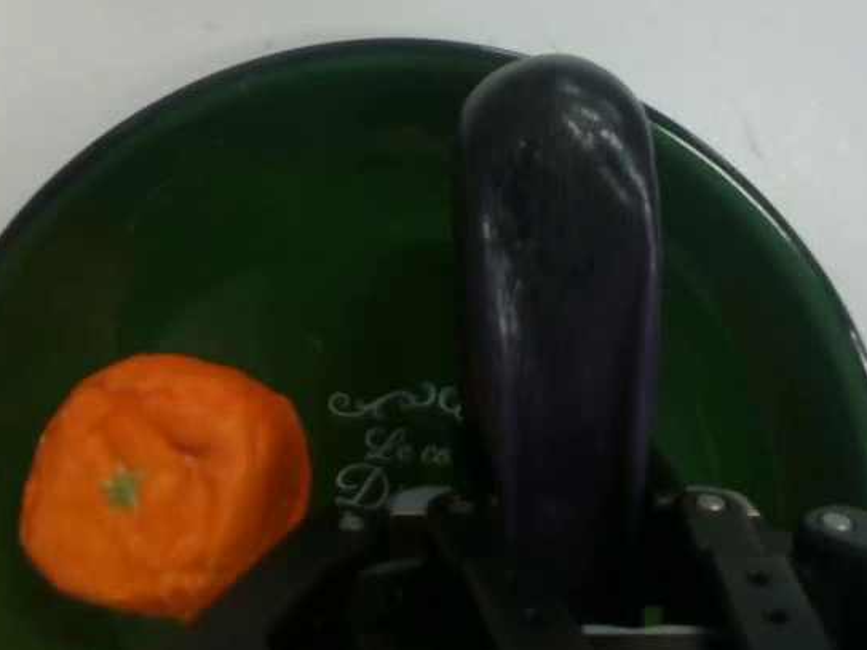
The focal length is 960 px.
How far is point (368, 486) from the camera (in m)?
0.256
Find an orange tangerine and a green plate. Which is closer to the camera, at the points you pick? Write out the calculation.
Orange tangerine: at (168, 481), depth ≈ 20.4 cm
Green plate: at (198, 208), depth ≈ 25.0 cm
Comparison: 20.4 < 25.0
Closer: orange tangerine
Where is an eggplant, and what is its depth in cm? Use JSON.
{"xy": [564, 302], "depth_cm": 14.8}
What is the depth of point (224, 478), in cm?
20.4
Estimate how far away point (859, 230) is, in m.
0.265
